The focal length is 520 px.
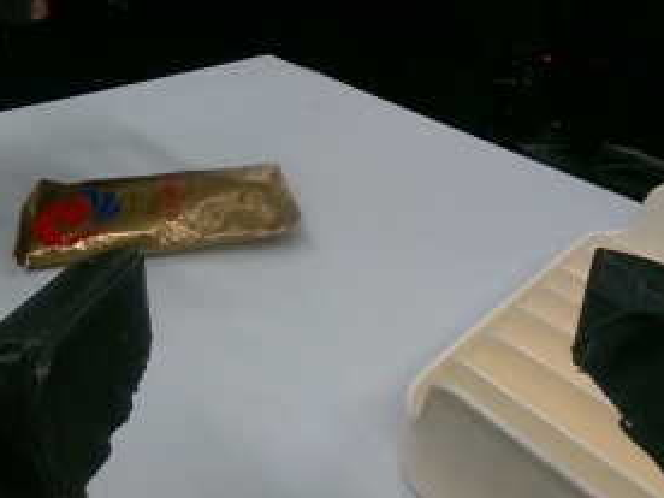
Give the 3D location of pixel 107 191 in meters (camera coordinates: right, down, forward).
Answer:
(-0.166, -0.043, 0.379)

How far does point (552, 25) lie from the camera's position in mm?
2018

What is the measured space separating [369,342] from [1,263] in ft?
0.841

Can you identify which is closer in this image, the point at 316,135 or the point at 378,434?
the point at 378,434

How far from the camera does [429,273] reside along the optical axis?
381 mm

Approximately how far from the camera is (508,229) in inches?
17.13

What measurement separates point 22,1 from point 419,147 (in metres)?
0.393

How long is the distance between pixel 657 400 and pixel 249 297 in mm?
287

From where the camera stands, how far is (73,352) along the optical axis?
0.066m

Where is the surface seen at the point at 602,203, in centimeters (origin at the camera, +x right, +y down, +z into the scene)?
(24.7, -4.2, 48.7)

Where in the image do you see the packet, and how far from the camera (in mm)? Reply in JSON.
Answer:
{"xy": [159, 215], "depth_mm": 366}

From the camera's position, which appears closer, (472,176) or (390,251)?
(390,251)

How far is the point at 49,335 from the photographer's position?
0.205 feet

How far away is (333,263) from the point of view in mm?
380

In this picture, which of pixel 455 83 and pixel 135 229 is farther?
pixel 455 83

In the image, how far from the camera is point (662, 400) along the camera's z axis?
7.4 cm

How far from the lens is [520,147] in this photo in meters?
2.074

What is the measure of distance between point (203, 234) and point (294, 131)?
23.0 centimetres
